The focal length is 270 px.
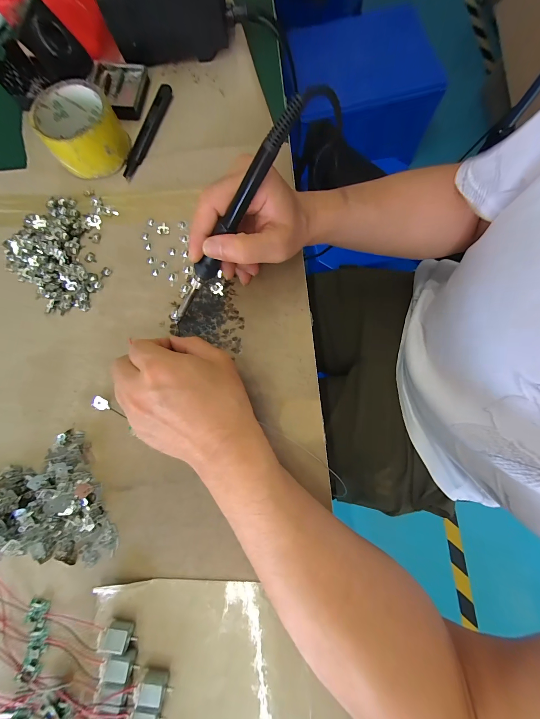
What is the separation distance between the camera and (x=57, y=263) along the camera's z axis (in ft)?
0.99

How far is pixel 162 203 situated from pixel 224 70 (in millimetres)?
209

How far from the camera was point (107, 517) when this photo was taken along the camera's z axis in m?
0.26

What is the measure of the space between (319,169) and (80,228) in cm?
52.3

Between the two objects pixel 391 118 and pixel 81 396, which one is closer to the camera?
pixel 81 396

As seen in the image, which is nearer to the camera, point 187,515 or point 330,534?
point 330,534

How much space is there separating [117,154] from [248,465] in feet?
1.27

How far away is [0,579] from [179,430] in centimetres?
23.4

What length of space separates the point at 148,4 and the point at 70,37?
10.1 cm

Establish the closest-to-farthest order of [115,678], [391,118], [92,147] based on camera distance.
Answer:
[115,678], [92,147], [391,118]

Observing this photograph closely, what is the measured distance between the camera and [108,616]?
0.766 feet

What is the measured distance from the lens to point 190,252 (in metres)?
0.23

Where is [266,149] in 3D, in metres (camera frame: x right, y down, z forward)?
(-0.003, -0.142, 0.182)

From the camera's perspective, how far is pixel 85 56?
339mm

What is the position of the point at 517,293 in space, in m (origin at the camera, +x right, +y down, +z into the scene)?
(0.195, -0.052, 0.212)

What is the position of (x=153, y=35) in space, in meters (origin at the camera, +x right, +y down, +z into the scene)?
(-0.145, -0.404, 0.335)

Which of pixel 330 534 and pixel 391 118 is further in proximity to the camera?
pixel 391 118

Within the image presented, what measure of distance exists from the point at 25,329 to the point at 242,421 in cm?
27.3

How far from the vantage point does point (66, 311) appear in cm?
29.7

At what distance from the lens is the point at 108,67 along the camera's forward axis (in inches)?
13.78

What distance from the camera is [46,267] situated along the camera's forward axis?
0.30 metres

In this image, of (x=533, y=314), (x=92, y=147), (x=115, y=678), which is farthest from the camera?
(x=92, y=147)

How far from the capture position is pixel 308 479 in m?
0.26
